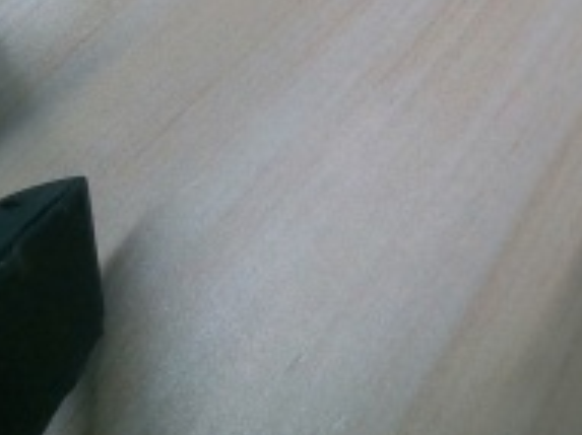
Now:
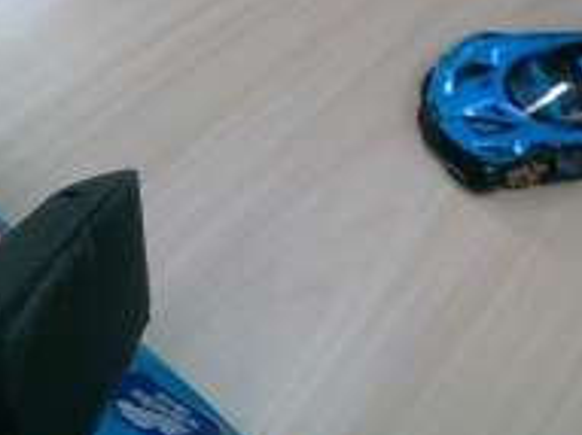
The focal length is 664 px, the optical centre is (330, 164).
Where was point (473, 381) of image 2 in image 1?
out of view
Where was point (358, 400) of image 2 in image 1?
out of view
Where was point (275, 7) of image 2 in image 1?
out of view
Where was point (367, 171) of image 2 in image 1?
out of view
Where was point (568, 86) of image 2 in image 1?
out of view
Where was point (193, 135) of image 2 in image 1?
out of view
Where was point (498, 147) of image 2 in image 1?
out of view
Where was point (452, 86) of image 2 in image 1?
out of view
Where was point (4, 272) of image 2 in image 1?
on the gripper
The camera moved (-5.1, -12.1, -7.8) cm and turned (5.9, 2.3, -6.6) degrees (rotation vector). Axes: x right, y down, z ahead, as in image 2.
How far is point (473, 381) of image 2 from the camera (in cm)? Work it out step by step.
In image 1: out of view, so can't triangulate
Depth ~ 22.6 cm
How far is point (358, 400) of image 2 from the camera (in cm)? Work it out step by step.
In image 1: out of view, so can't triangulate
Depth ~ 21.9 cm
